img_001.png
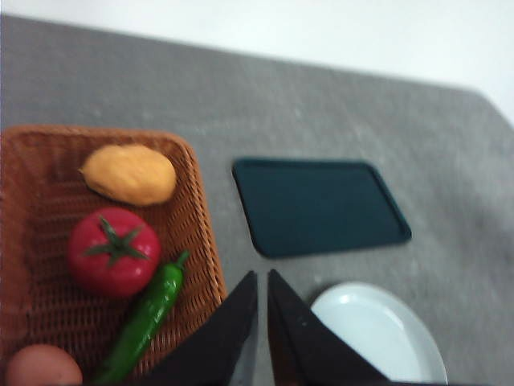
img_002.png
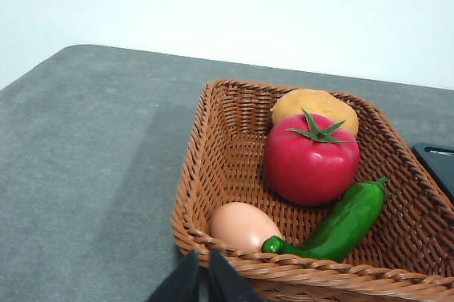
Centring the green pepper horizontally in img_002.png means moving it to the left.
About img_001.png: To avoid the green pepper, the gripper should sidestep right.
